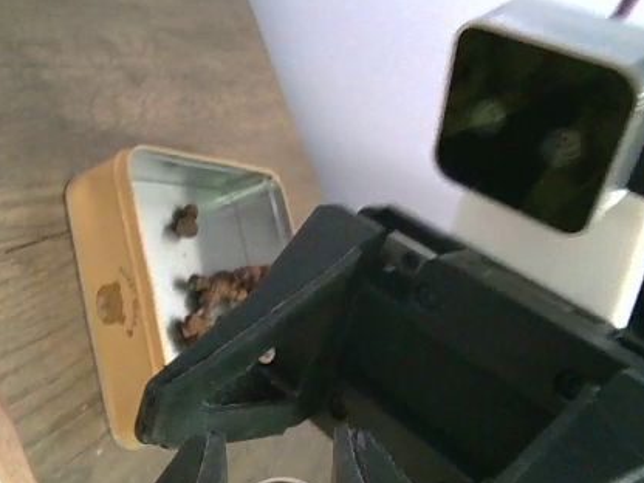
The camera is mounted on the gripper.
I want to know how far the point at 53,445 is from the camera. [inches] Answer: 12.7 in, roughly.
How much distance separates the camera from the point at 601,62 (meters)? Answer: The camera is 0.120 m from the point at 601,62.
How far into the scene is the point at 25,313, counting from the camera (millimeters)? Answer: About 331 mm from the camera.
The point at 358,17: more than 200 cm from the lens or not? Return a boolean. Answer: false
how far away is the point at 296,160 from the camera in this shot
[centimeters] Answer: Approximately 68.0 cm.
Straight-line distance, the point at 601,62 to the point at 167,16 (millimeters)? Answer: It's about 489 mm.
